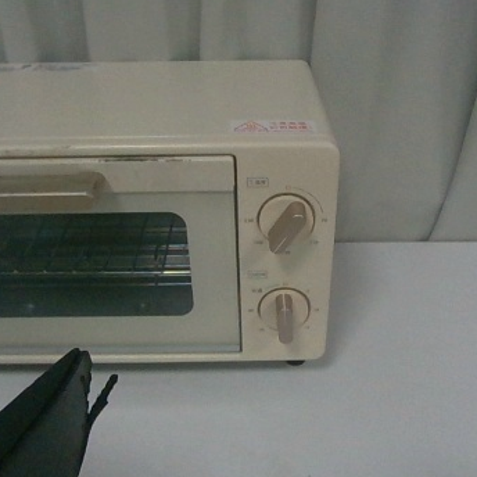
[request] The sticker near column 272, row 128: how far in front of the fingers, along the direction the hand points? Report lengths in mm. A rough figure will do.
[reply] Approximately 258 millimeters.
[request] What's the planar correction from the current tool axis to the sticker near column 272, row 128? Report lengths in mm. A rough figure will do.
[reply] 7 millimeters right / 50 millimeters down.
